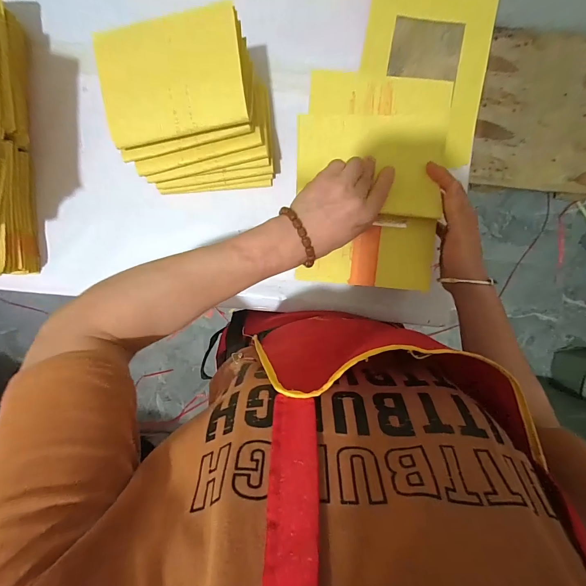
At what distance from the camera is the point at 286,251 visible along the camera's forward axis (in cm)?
30.6

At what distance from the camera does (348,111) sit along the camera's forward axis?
0.361 metres

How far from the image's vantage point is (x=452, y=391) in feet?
0.724

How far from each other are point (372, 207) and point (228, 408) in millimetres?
222

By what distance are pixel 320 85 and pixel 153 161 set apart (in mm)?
206

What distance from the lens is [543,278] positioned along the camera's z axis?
1.357 meters

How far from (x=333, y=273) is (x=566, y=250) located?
1.460 m

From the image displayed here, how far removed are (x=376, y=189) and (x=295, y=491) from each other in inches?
10.73

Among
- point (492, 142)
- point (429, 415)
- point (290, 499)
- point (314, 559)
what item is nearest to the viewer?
point (314, 559)

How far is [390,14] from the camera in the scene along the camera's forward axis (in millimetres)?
432

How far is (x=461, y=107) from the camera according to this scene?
436 millimetres

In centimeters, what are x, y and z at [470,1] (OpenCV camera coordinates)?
(22.7, -37.3, 42.4)

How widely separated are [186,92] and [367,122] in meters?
0.191

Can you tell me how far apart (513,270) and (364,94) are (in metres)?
1.304

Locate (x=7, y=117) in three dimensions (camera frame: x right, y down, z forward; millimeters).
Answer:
(-353, -216, 412)

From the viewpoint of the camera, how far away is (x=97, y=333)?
0.793 feet

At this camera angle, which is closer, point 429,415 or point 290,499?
point 290,499

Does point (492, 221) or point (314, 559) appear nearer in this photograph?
point (314, 559)

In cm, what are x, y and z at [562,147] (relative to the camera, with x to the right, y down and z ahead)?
(100.1, -54.0, 121.5)

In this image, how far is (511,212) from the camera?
51.92 inches

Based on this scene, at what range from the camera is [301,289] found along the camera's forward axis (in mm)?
465

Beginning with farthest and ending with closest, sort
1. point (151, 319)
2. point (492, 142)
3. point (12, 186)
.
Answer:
point (492, 142), point (12, 186), point (151, 319)

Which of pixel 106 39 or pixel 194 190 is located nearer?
pixel 106 39
